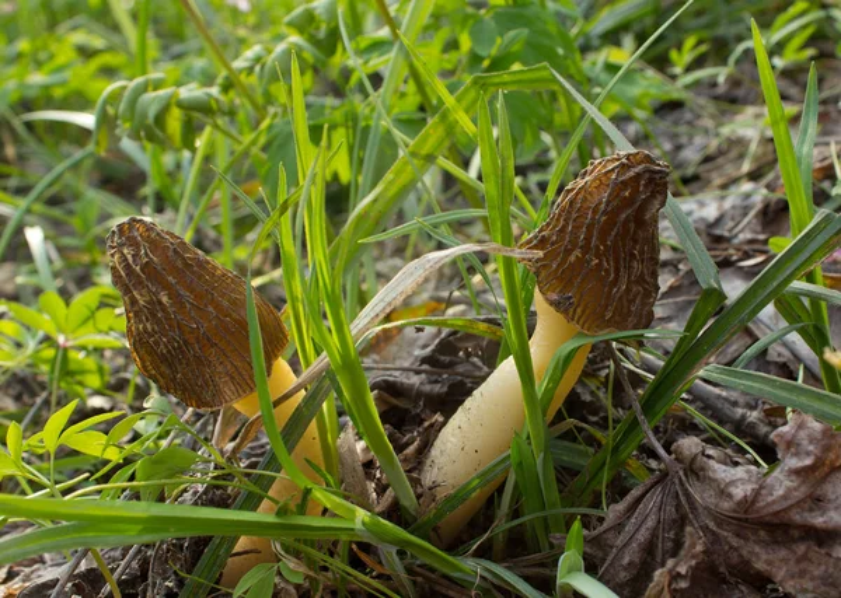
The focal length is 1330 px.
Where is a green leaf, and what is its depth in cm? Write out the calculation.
Pixel: (781, 140)
Edge pixels: (753, 23), (803, 227)
Size in pixels = √((803 − 753)² + (227 − 23)²) = 210 px
True size ≈ 4.5 cm
Distance = focal length × true size / size in pixels = 1330 × 4.5 / 210 = 28.5 cm
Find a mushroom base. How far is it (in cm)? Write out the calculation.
Pixel: (494, 419)
Edge pixels: (438, 539), (564, 318)
Size in pixels = √((564 − 438)² + (539 − 318)²) = 254 px
True size ≈ 5.5 cm
Distance = focal length × true size / size in pixels = 1330 × 5.5 / 254 = 28.8 cm
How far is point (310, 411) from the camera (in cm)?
27.6
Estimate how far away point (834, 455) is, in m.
0.25
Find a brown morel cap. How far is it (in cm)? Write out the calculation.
Pixel: (188, 317)
Edge pixels: (118, 224), (247, 394)
Size in pixels = √((247 − 118)² + (394 − 224)²) = 213 px
True size ≈ 4.4 cm
Distance = focal length × true size / size in pixels = 1330 × 4.4 / 213 = 27.5 cm
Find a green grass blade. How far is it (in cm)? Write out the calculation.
Pixel: (346, 343)
Edge pixels: (324, 136), (411, 514)
Size in pixels = √((411 − 324)² + (514 − 136)²) = 388 px
True size ≈ 7.5 cm
Distance = focal length × true size / size in pixels = 1330 × 7.5 / 388 = 25.7 cm
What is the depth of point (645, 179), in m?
0.26
